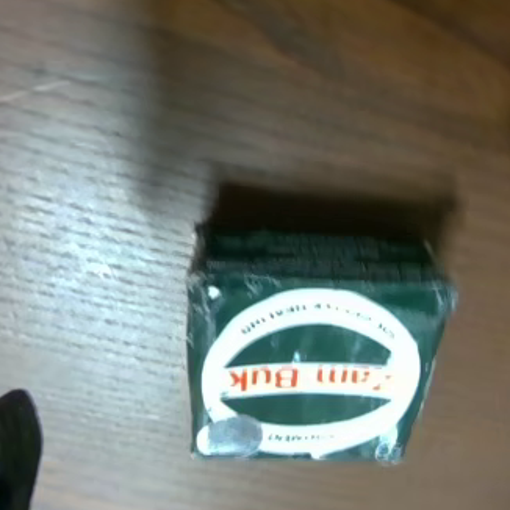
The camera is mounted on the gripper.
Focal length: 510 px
**I'm curious how wide the dark green Zam-Buk box is.
1) 1.1 inches
2) 4.9 inches
3) 2.3 inches**
3

